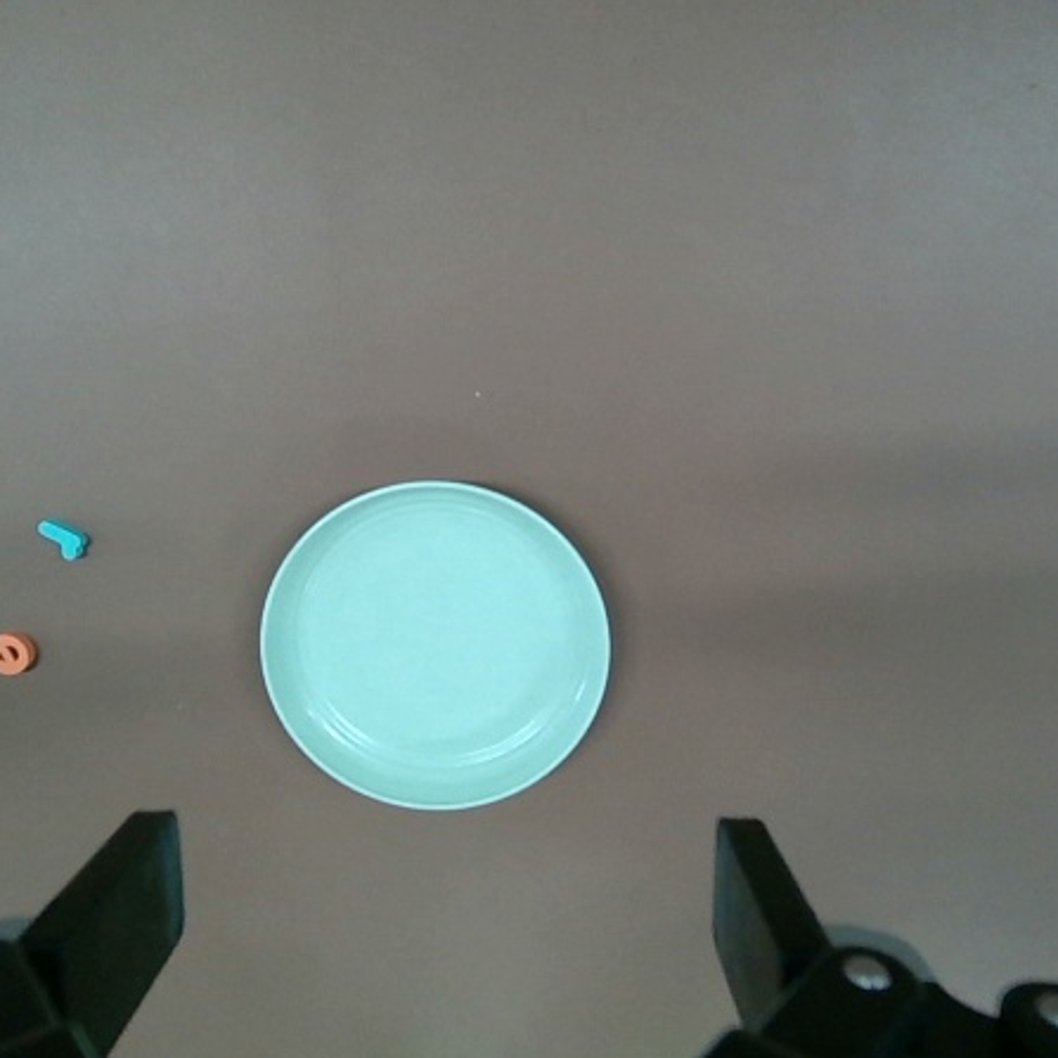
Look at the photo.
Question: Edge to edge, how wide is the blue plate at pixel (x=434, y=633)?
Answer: Something like 19.8 centimetres.

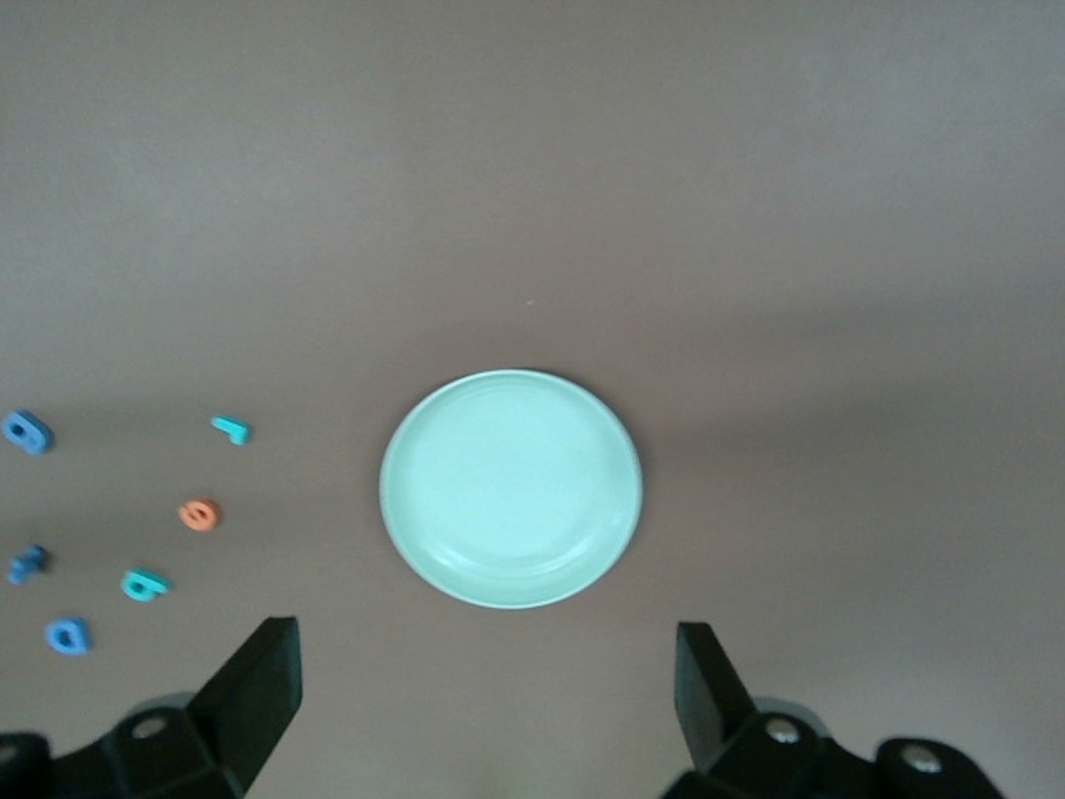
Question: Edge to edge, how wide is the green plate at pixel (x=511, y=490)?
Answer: Something like 20.0 centimetres.

